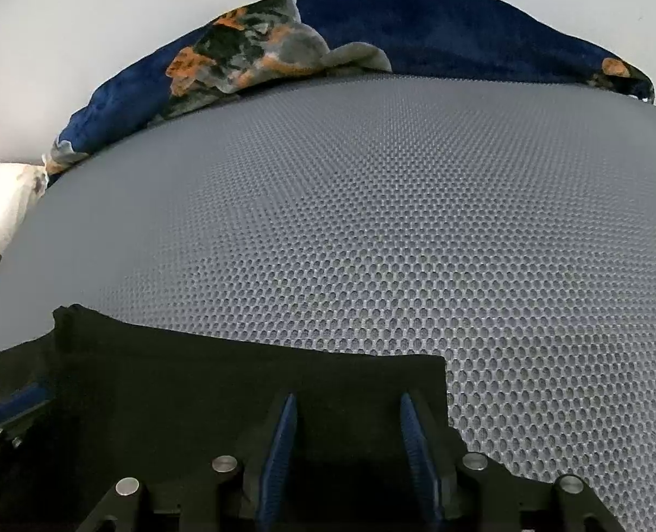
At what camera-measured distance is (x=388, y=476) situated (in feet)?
0.346

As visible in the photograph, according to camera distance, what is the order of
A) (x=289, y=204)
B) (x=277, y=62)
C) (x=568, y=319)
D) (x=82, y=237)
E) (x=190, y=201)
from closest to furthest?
(x=568, y=319) → (x=289, y=204) → (x=190, y=201) → (x=82, y=237) → (x=277, y=62)

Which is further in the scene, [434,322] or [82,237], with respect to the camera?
[82,237]

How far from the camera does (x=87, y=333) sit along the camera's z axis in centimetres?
18.4

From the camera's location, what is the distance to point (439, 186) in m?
0.212

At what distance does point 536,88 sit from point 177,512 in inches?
17.50

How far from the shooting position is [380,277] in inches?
7.02

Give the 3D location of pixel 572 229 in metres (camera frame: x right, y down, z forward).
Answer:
(0.152, -0.029, 0.169)

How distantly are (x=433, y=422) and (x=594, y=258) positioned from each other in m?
0.152

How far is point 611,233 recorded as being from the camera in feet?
0.525

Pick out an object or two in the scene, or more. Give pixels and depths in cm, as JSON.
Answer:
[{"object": "pants", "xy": [214, 395], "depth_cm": 14.2}, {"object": "dark blue floral blanket", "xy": [404, 32], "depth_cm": 29.3}]

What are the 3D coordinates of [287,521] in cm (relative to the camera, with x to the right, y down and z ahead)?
(-1.8, 9.9, 10.2)

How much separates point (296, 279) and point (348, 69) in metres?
0.302

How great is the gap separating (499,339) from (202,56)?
45.0cm

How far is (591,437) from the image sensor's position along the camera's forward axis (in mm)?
100

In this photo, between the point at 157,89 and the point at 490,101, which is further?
the point at 157,89

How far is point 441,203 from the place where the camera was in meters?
0.202

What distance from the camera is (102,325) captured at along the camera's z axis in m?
0.187
